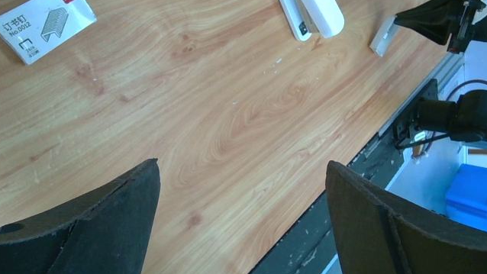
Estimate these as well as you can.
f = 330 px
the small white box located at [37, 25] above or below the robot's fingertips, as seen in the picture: above
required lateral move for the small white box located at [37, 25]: left
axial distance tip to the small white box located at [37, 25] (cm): 9.6
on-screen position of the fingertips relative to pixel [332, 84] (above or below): below
